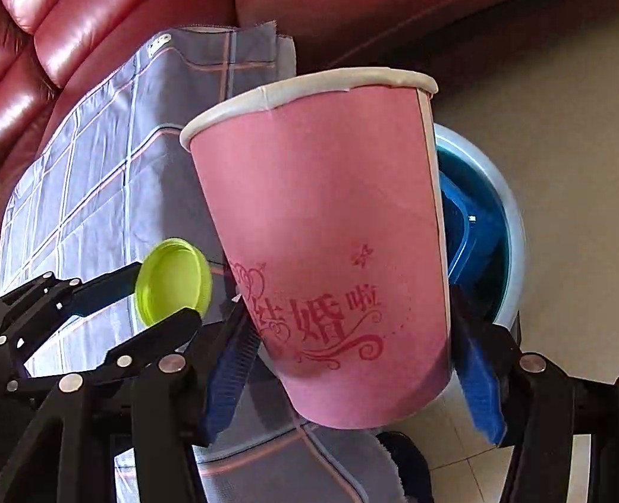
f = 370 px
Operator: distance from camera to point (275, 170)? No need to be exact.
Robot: 8cm
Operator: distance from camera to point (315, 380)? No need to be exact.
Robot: 10cm
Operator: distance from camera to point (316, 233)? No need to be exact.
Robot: 8cm
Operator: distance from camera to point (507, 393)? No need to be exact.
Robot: 7cm
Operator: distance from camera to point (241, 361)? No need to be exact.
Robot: 10cm
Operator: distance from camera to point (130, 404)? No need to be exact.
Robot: 7cm
